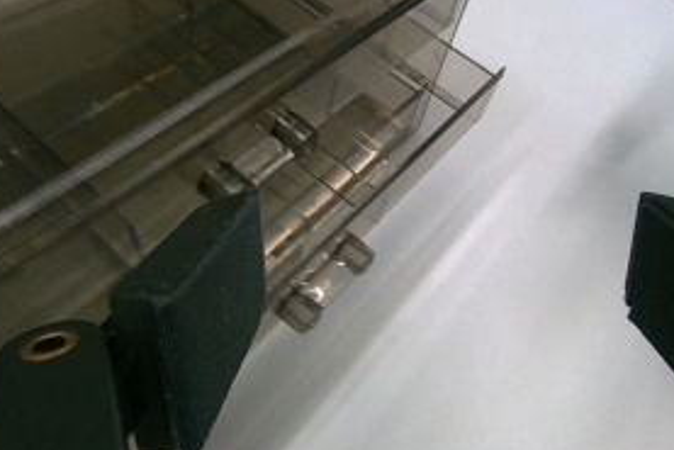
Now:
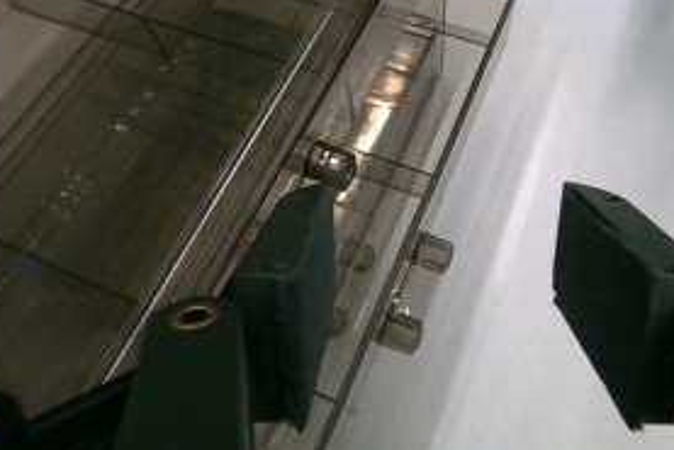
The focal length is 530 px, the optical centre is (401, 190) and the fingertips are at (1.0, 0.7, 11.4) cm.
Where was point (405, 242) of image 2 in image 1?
[331, 236]
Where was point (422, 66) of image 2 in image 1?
[399, 114]
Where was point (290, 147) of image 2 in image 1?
[260, 104]
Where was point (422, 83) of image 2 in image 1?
[394, 131]
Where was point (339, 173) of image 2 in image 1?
[301, 143]
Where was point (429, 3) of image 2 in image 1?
[426, 61]
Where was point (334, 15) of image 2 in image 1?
[324, 30]
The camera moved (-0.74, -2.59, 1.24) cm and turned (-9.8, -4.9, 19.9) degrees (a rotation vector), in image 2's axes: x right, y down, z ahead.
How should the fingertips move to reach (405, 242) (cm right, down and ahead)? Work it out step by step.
Same point in image 1: (331, 236)
Lens distortion: small
Without the rotation = (331, 236) rotated by (9.8, 4.9, -19.9) degrees = (380, 160)
Shift in y = 160 - 242 = -82 px
Pixels from centre = 160 - 190 = -30 px
Depth = (focal length · move down - pixels from centre · move ahead) / shift = (530 · (-2.59) - (-30) · 1.24) / (-82) = (-1372.7 - (-37.2)) / (-82) = -1335.5 / (-82) = 16.3 cm
Right of the camera = (x - centre x) · depth / focal length = (405 - 401) · 16.3 / 530 = 0.1 cm
Down from the camera = (y - centre y) · depth / focal length = (242 - 190) · 16.3 / 530 = 1.6 cm
Offset = (right, down, depth) - fingertips = (0.1, 1.6, 16.3) - (1.0, 0.7, 11.4) = (-0.9, 0.9, 4.9) cm
Is that point where the fingertips would close? no
